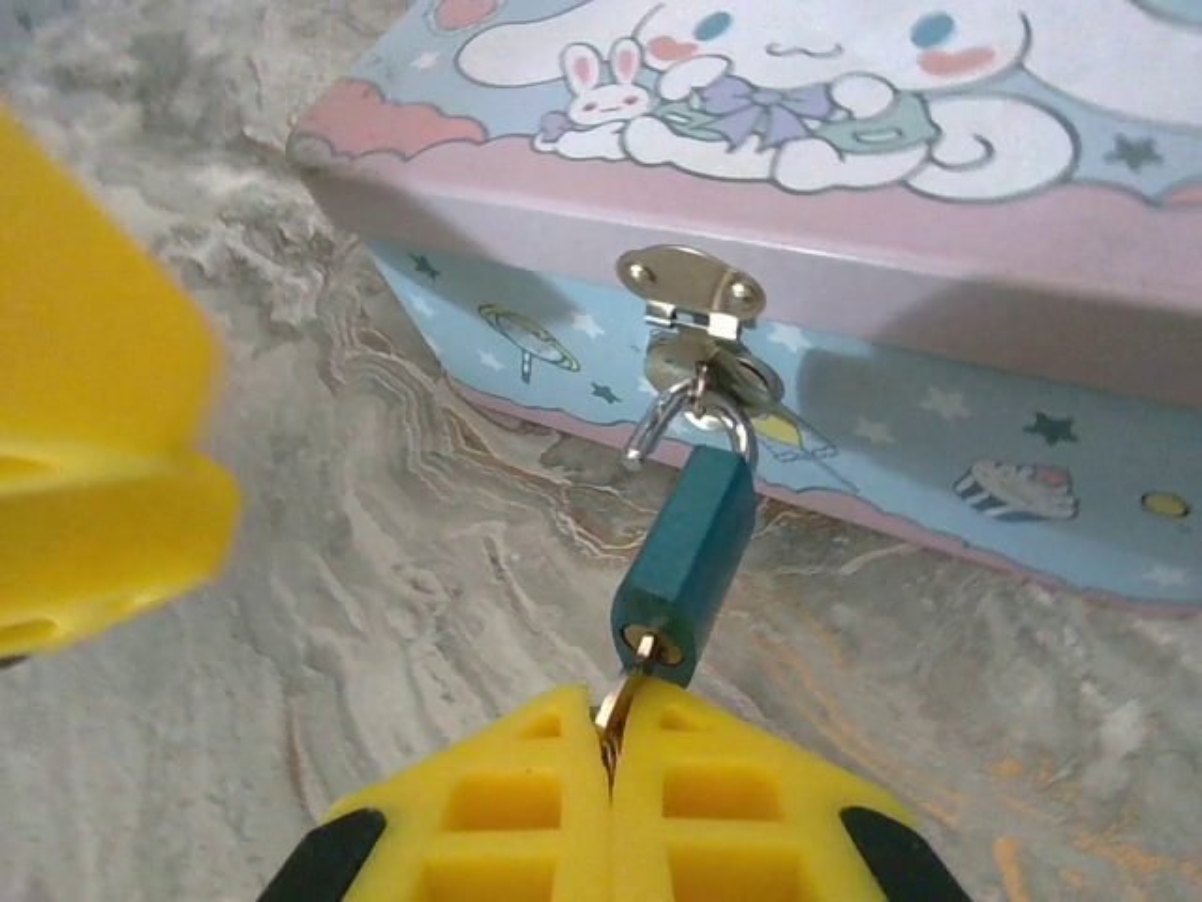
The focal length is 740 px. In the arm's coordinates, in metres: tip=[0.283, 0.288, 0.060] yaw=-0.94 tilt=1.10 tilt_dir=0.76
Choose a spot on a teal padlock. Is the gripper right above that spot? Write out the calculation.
Teal padlock: pixel (669, 596)
Spot straight below the gripper: (675, 800)
Offset right in the image ≈ 0.011 m
Offset up in the image ≈ 0.010 m
Image right, in the arm's axes = (cos(yaw), sin(yaw)) = (cos(-0.94), sin(-0.94)) = (0.590, -0.808)
Image up, in the arm's axes = (-sin(yaw), cos(yaw)) = (0.808, 0.590)
Move = offset right * image right + offset up * image up = 0.011 * (0.590, -0.808) + 0.010 * (0.808, 0.590) = (0.015, -0.003) m
Target = tip + move = (0.283, 0.288) + (0.015, -0.003) = (0.298, 0.285) m
Distance to move = sqrt(0.015^2 + (-0.003)^2) = 0.015 m
Lined up (within 0.02 m)? 0.015 < 0.02, so yes
